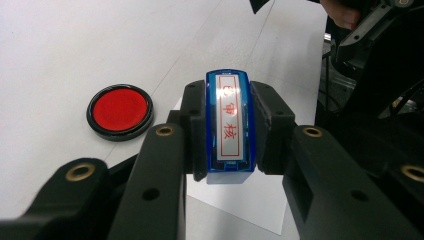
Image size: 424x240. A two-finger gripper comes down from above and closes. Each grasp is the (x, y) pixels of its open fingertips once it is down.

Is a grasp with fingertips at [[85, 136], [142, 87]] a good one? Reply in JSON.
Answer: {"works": true}

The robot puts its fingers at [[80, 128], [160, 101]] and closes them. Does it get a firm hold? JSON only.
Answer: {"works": true}

